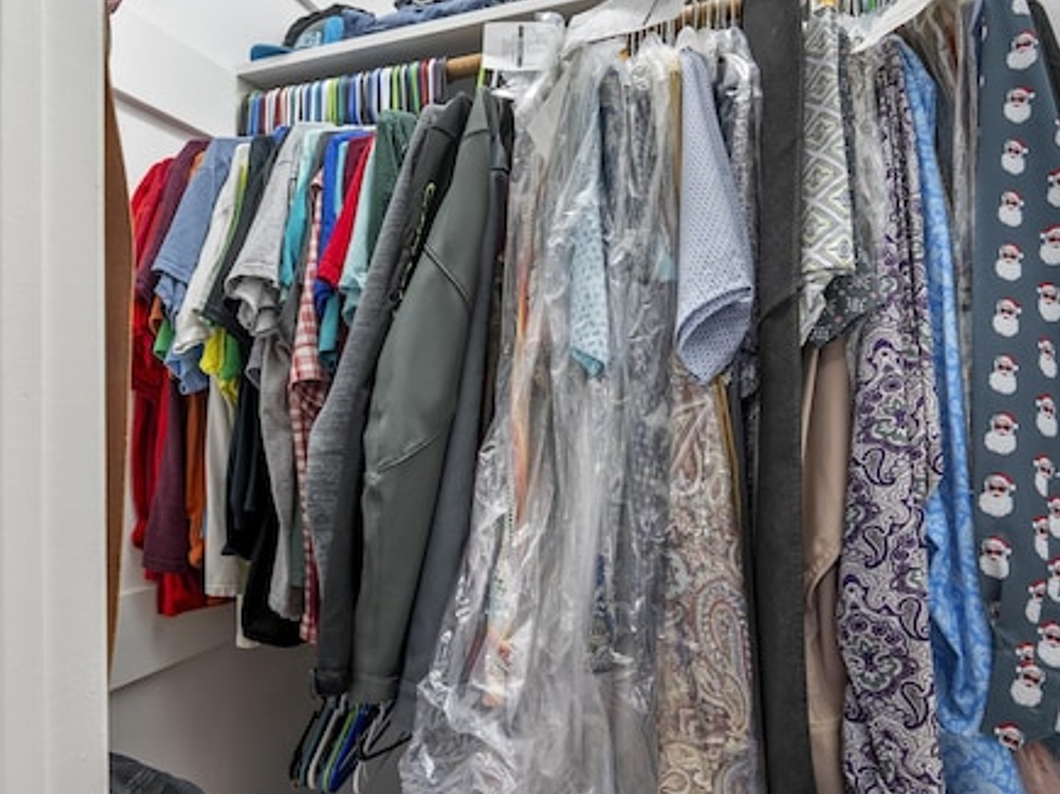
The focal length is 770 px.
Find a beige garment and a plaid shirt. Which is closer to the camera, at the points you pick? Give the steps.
Beige garment: pixel (824, 549), depth ≈ 70.7 cm
Plaid shirt: pixel (305, 395), depth ≈ 95.7 cm
Depths: 70.7 < 95.7
Closer to the camera: beige garment
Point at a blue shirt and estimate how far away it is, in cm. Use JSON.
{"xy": [954, 527], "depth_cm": 69.7}
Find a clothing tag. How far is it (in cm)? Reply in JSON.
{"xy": [634, 3], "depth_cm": 82.3}
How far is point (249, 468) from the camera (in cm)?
101.2
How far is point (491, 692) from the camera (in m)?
0.74
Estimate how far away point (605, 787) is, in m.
0.75
